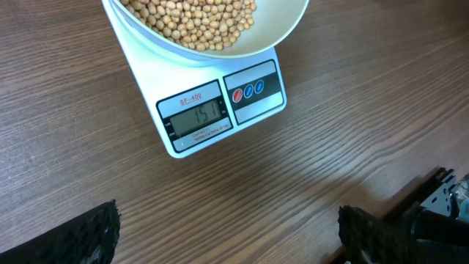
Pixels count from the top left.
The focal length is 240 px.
**Question:** Relative to the gripper, how far over to the left or right is the display at [191, 120]?
A: 4.4 cm to the left
B: 4.4 cm to the right
**Answer:** A: 4.4 cm to the left

**Question:** Please report the distance between the fingertips and the scale at [210, 96].
A: 24.3 cm
B: 16.6 cm
**Answer:** B: 16.6 cm

**Question:** How far is the display at [191, 120] in front of your fingers, counting only the gripper's forward direction?
A: 15.0 cm
B: 43.6 cm
C: 25.6 cm
D: 8.8 cm
**Answer:** A: 15.0 cm

